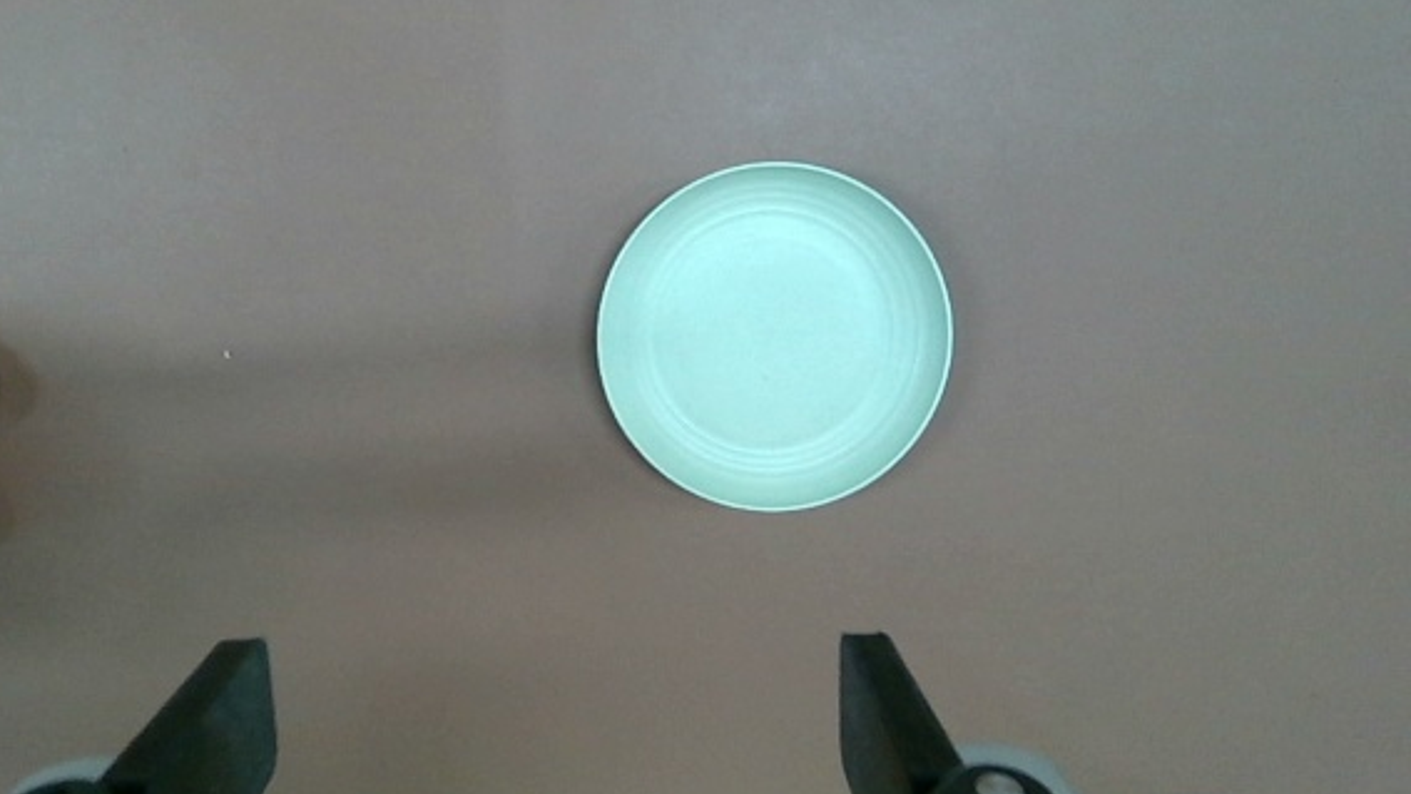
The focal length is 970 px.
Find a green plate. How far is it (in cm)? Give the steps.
Pixel: (777, 309)
Edge pixels: (598, 336), (951, 336)
Size in pixels = 951 - 598 = 353 px
Real size ≈ 22.7 cm
Distance from the camera = focal length × real size / size in pixels = 970 × 22.7 / 353 = 62.4 cm
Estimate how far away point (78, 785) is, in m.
0.11
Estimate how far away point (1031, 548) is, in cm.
64.7
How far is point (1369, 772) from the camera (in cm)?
65.2
